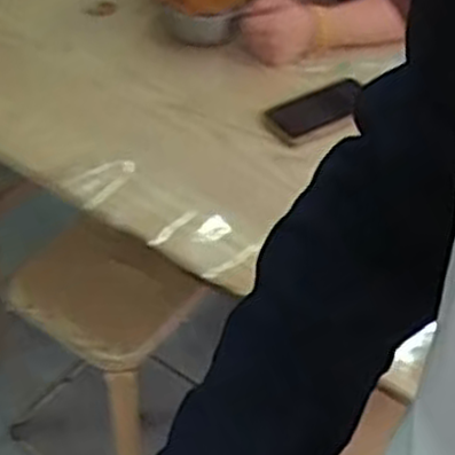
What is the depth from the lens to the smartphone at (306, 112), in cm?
118.6
